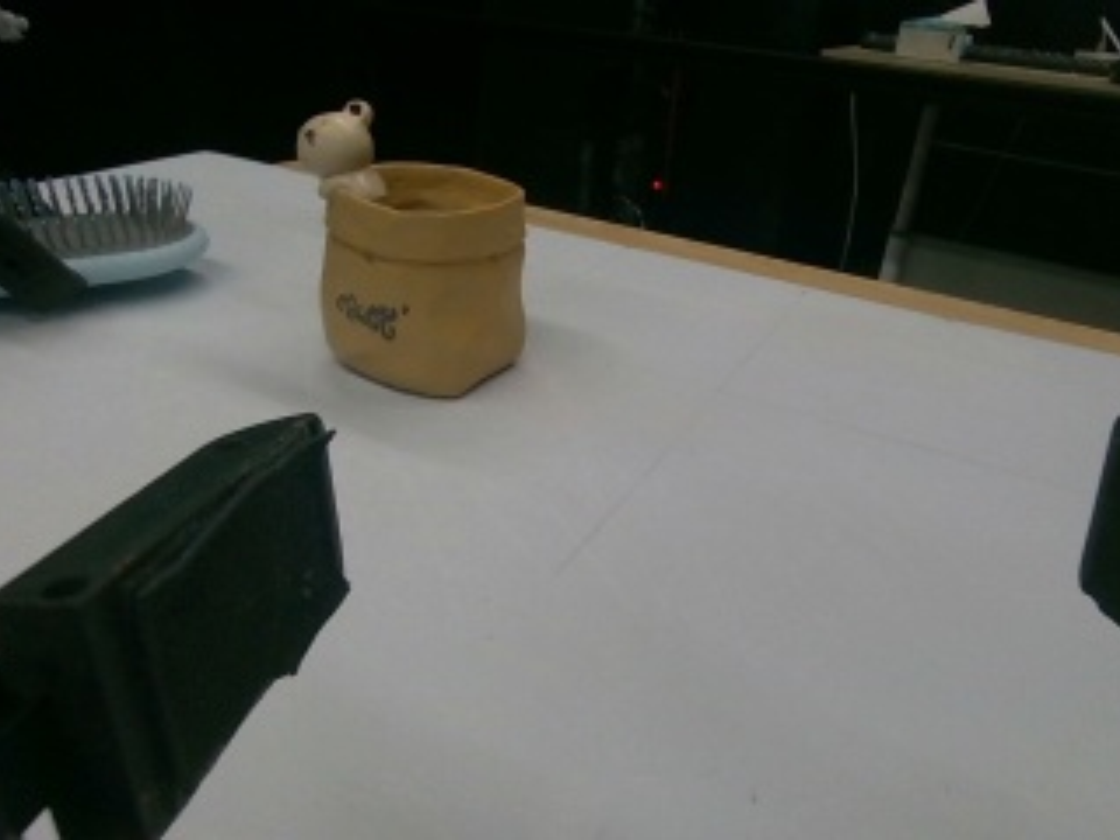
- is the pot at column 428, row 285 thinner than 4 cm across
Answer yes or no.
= No.
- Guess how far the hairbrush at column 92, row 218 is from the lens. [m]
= 0.369
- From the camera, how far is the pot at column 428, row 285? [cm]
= 28.5
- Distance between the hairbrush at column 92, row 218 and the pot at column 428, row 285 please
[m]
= 0.213
